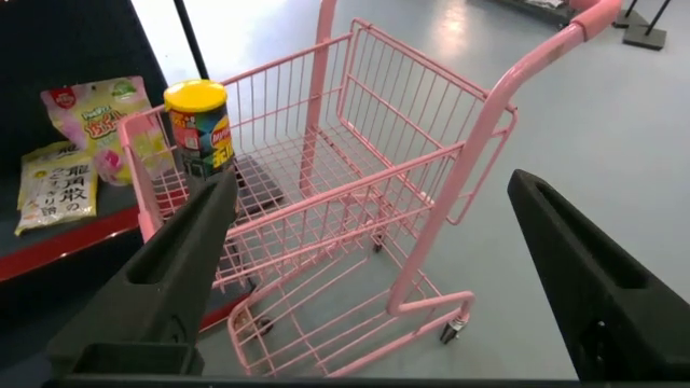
measured depth of the can near <202, 136>: 424 mm
the point at <106, 106> range from camera: 664 mm
dist the point at <437, 319> to the can near <202, 136>: 785 mm
the point at <437, 319> observed depth: 948 mm
